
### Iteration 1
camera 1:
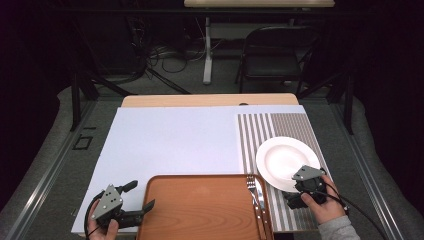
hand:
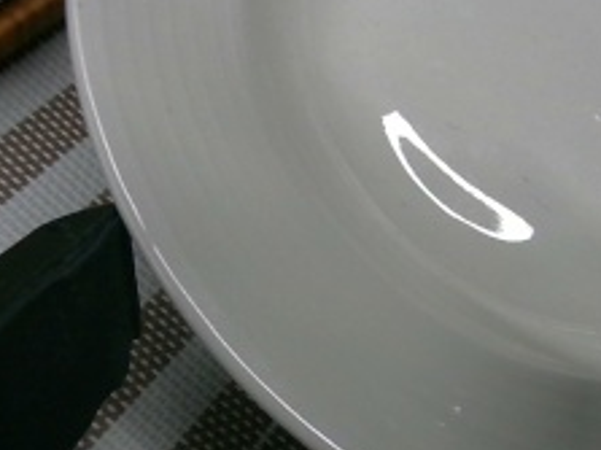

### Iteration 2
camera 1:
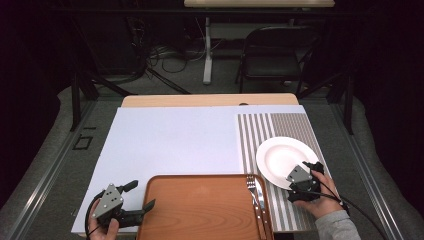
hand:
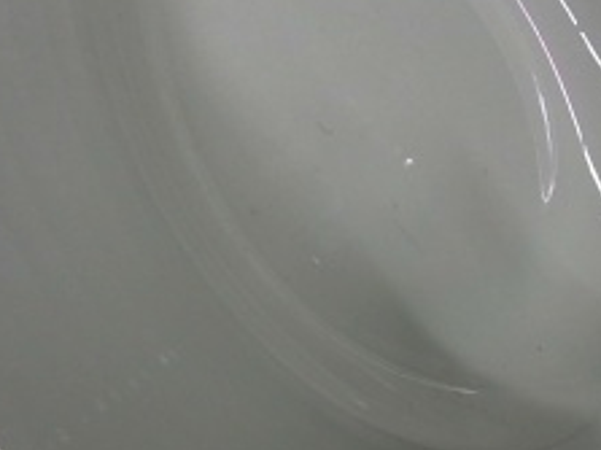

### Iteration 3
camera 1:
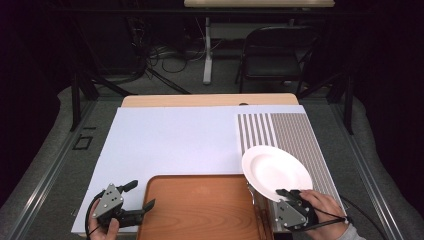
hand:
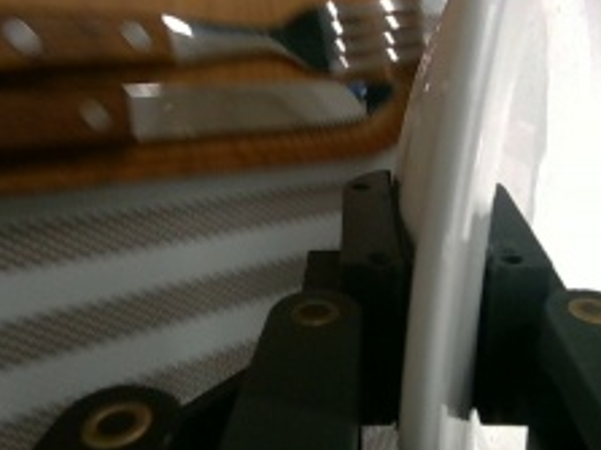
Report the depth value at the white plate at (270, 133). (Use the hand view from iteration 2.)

115 mm

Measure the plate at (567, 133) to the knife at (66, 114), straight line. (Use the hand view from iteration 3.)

133 mm

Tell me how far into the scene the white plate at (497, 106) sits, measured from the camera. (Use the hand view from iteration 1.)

139 mm

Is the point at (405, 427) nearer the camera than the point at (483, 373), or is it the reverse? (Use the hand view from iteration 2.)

the point at (405, 427)

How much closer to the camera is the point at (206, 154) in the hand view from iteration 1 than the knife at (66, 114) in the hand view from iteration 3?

49 mm

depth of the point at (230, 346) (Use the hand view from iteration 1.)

87 mm

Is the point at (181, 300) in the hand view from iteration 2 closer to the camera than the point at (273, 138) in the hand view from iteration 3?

yes

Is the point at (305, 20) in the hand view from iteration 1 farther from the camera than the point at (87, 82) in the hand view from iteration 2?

yes

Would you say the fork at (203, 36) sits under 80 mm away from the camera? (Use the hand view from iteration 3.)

no

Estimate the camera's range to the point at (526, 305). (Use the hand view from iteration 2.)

133 mm

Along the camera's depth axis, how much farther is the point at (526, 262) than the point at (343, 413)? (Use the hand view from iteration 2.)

46 mm

